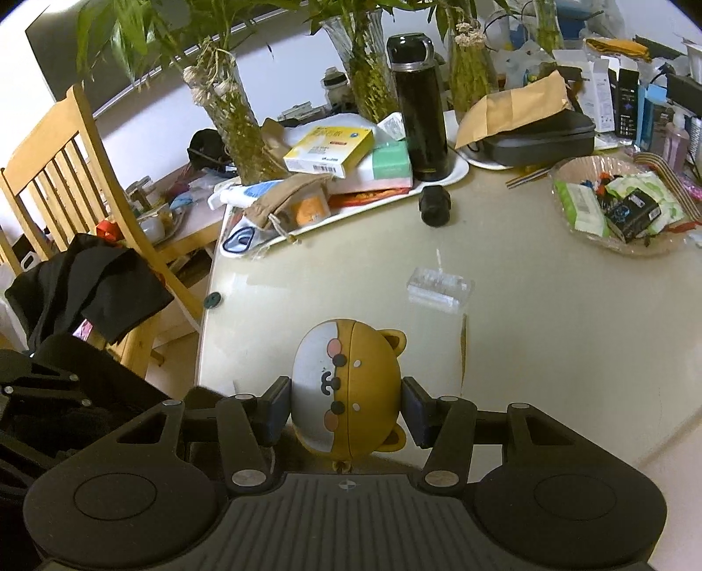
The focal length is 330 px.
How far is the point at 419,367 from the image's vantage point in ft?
1.001

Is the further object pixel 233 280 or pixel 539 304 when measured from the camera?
pixel 233 280

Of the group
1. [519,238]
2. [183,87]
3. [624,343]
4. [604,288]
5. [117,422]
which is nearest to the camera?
[117,422]

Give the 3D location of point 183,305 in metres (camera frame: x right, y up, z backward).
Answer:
(-0.405, 0.001, -0.744)

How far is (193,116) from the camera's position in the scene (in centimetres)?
89.0

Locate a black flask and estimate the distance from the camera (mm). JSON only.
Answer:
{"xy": [419, 110], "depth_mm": 406}

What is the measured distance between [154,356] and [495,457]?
3.695 feet

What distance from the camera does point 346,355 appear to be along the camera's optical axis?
0.131m

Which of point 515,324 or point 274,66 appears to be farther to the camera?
point 274,66

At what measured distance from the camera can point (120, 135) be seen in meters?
0.856

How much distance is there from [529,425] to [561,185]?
1.390ft

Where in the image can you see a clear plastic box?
(440, 290)

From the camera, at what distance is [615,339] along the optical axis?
9.81 inches

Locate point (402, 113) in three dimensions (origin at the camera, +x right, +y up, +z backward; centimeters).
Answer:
(8.2, 28.8, -43.0)

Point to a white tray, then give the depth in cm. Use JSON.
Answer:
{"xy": [456, 169], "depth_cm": 48.6}

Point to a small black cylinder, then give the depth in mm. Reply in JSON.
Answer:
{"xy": [435, 205], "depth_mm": 401}

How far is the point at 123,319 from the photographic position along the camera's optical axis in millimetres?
523

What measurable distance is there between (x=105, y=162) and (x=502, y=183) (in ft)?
2.570

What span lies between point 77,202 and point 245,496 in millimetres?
884

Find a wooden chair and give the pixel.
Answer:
(79, 145)

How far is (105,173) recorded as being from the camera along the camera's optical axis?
52.8 centimetres

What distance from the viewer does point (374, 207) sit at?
0.490 m
